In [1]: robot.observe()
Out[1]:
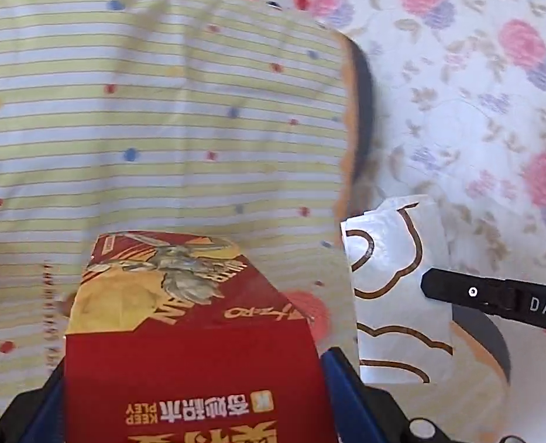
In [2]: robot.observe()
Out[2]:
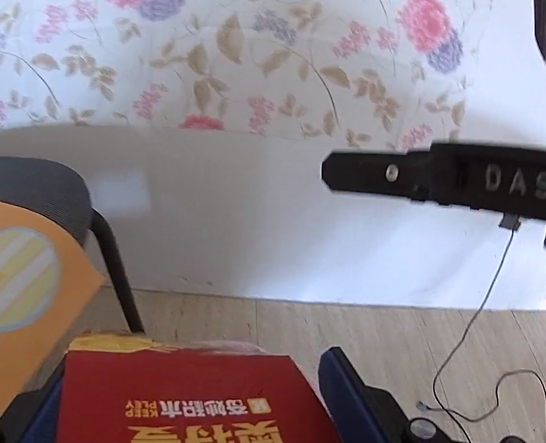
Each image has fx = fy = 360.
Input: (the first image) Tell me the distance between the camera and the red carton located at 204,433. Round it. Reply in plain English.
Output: Along the camera's viewing axis, the red carton located at 204,433 is 9 centimeters out.
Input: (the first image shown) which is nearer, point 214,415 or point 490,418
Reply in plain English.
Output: Checking point 214,415 against point 490,418, the one with less depth is point 214,415.
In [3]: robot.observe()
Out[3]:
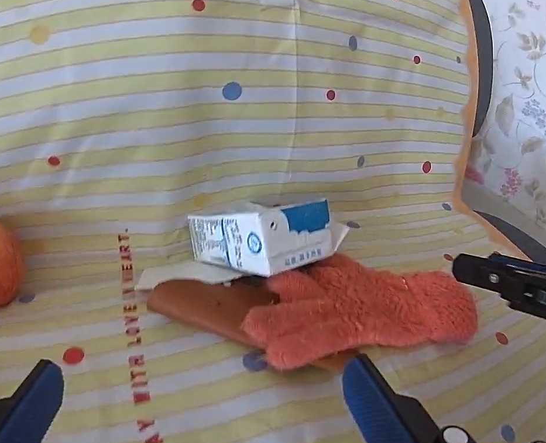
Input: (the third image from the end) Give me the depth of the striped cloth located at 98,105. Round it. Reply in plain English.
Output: The camera's distance to the striped cloth located at 98,105 comes out to 30 centimeters.
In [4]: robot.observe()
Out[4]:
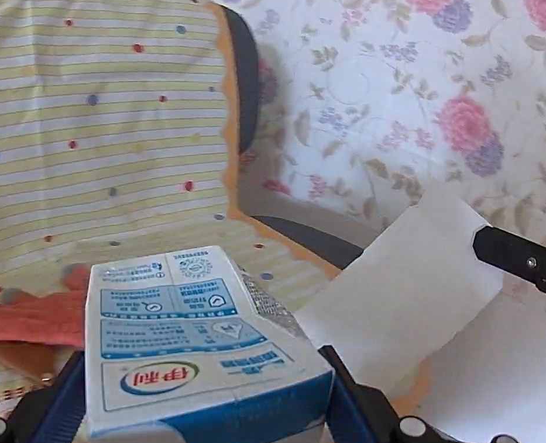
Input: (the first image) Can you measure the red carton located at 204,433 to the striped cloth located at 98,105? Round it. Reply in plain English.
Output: As the crow flies, the red carton located at 204,433 to the striped cloth located at 98,105 is 31 centimeters.
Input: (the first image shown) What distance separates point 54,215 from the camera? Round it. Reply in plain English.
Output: Point 54,215 appears at a camera distance of 31 centimeters.
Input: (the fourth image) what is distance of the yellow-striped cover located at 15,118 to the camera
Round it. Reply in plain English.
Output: The distance from the camera to the yellow-striped cover located at 15,118 is 30 centimeters.
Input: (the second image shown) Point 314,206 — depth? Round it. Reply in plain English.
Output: The picture puts point 314,206 at a depth of 73 centimeters.
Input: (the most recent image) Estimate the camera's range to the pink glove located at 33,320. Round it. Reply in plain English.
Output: Looking through the camera, the pink glove located at 33,320 is about 23 centimeters away.
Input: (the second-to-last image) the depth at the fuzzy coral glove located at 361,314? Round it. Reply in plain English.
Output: From where the picture was taken, the fuzzy coral glove located at 361,314 is about 23 centimeters away.
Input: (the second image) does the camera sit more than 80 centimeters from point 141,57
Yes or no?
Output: No.
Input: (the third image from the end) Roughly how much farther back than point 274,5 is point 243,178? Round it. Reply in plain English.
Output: Behind point 274,5, at a greater camera distance, sits point 243,178, by 17 centimeters.
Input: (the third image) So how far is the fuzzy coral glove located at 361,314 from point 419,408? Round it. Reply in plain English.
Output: Taking depth into account, the fuzzy coral glove located at 361,314 and point 419,408 are 15 centimeters apart.
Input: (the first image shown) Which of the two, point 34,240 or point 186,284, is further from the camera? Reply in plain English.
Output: Of point 34,240 and point 186,284, the one farther from the camera is point 34,240.
